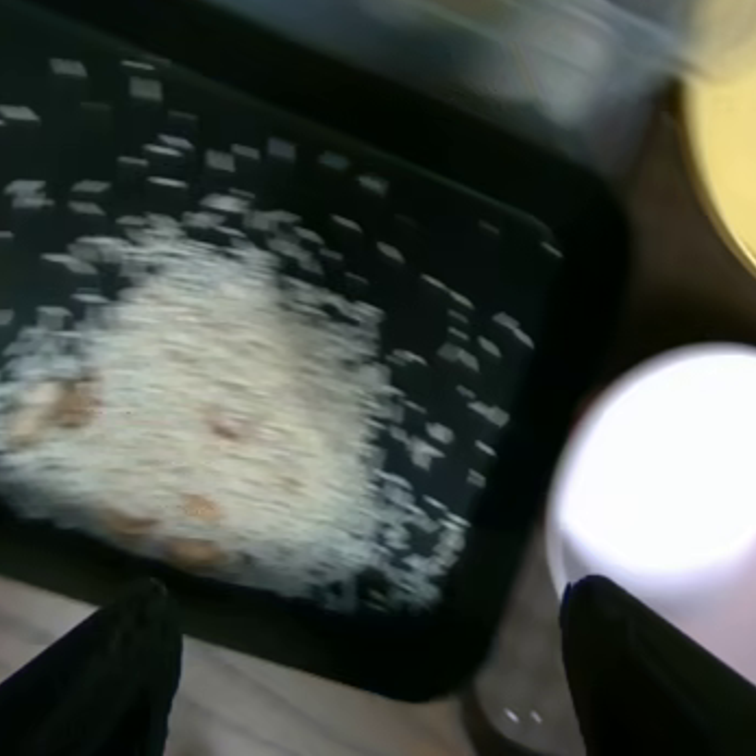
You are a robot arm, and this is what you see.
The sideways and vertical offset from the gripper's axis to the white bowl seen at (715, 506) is 14 cm to the right and 10 cm down.
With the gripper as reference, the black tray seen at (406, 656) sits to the right.
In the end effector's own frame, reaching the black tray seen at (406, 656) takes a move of 2 cm to the right, 13 cm down and 11 cm forward.
